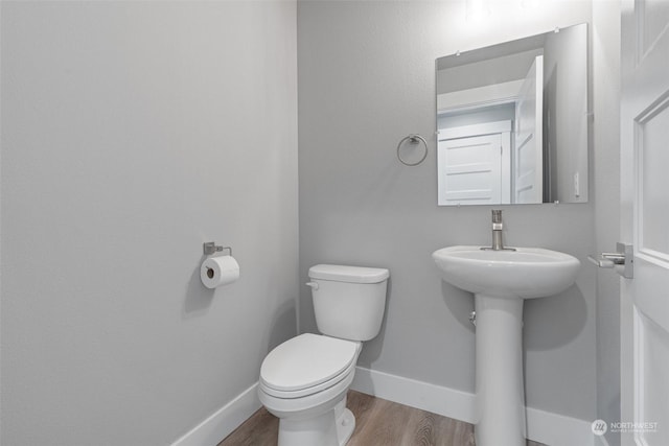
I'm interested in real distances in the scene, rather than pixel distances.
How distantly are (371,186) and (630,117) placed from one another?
3.84 ft

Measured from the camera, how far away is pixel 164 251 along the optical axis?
1191mm

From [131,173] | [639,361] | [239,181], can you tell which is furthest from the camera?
[239,181]

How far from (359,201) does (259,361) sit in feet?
3.37

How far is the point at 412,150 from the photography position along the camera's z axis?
1661mm

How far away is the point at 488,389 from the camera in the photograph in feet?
4.17

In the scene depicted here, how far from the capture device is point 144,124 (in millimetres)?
1117

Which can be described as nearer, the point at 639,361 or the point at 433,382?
the point at 639,361

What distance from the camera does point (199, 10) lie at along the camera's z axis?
1299 millimetres

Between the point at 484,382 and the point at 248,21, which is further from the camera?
the point at 248,21

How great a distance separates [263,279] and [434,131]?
1.18m

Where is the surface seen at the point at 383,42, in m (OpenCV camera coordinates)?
(0.27, -0.99, 1.72)

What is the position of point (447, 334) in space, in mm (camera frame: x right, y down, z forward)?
(575, 567, 1592)

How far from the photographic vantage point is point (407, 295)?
1691 millimetres

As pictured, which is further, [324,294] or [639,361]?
[324,294]

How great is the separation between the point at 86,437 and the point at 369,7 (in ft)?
7.31

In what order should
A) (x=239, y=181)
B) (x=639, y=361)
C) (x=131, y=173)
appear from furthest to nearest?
(x=239, y=181), (x=131, y=173), (x=639, y=361)

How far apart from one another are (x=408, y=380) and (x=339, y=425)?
0.46 meters

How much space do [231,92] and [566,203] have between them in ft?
5.16

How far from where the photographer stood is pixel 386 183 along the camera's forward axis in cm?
173

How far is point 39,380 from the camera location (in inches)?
34.0

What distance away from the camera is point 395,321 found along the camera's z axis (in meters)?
1.73

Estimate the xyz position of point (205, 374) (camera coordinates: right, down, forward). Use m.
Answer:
(-0.56, 0.65, 1.35)
